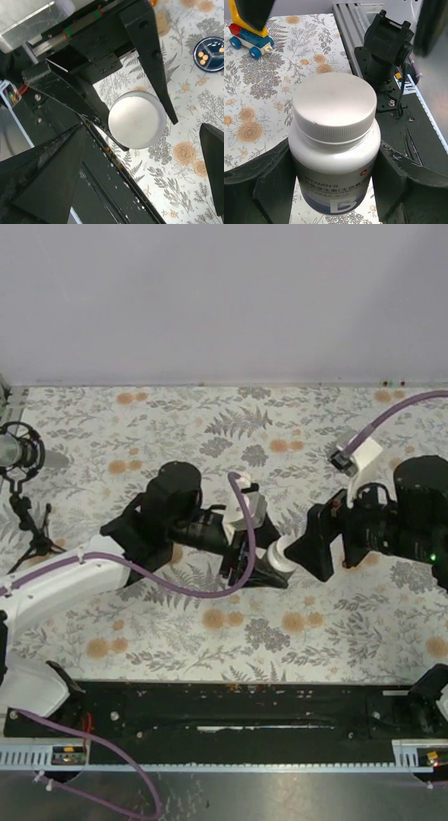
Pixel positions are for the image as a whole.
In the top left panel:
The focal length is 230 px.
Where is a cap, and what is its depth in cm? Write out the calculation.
Location: (136, 119)
Opposite edges: (123, 94), (150, 146)
Size in pixels = √((150 − 123)² + (146 − 94)²) = 59 px
Real size ≈ 4.5 cm
Distance from the camera = focal length × real size ÷ size in pixels = 230 × 4.5 ÷ 59 = 17.5 cm
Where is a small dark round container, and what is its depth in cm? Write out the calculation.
Location: (213, 53)
Opposite edges: (212, 36), (212, 71)
Size in pixels = 71 − 36 = 35 px
Real size ≈ 7.0 cm
Distance from the camera = focal length × real size ÷ size in pixels = 230 × 7.0 ÷ 35 = 46.0 cm
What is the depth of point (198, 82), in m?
0.453
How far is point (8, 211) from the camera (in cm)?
6.6
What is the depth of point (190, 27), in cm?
48.2
